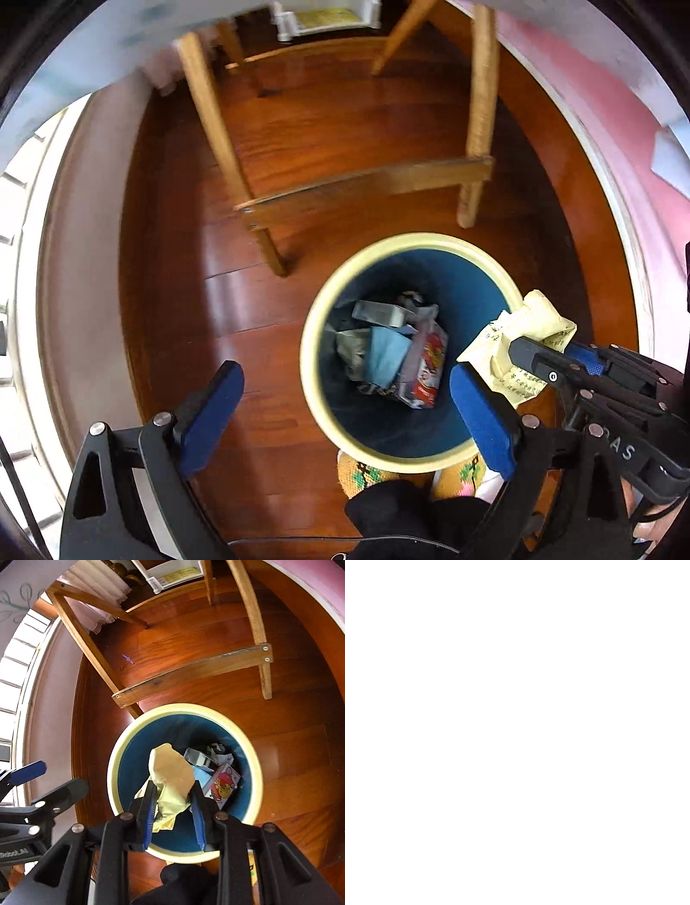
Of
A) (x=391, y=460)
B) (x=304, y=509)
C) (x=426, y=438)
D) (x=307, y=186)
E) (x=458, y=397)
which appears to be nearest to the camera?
(x=458, y=397)

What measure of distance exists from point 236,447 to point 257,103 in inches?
32.61

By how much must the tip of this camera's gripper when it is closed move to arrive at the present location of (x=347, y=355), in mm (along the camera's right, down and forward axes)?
(6, 69, 293)

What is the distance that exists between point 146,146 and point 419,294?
0.794 metres

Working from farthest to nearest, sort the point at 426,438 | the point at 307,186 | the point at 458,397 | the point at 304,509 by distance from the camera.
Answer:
the point at 304,509 → the point at 307,186 → the point at 426,438 → the point at 458,397

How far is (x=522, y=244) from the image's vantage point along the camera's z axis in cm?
49.3

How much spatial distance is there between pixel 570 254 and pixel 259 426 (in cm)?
82.7

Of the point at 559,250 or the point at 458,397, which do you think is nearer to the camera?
the point at 458,397

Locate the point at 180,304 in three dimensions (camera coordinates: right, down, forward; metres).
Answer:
(-0.346, 0.028, 0.487)

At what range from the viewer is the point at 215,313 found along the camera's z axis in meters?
0.486

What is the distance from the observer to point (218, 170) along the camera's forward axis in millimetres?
524

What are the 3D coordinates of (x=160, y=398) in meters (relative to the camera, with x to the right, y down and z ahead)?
(-0.408, 0.238, 0.453)

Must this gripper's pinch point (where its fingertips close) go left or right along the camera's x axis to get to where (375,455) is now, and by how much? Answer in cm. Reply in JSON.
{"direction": "right", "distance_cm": 3.1}

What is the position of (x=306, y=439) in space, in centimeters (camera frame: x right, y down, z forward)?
(-7.2, 28.8, 45.6)

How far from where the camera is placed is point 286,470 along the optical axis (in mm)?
447

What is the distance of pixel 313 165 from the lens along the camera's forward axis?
0.523 metres

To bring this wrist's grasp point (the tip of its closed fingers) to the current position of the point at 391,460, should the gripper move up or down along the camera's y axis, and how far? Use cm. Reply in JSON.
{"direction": "down", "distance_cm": 12.9}

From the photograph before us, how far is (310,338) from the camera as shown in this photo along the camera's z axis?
226 millimetres

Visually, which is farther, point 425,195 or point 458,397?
point 425,195

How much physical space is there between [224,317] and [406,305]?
13.50 inches

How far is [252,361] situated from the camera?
47.5cm

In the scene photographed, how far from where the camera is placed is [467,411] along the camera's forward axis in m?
0.087

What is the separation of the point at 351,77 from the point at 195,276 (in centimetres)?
65.3

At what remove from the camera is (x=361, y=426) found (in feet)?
0.956

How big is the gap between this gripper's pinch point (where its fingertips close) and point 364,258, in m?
0.129

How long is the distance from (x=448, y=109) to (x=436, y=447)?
0.755 meters
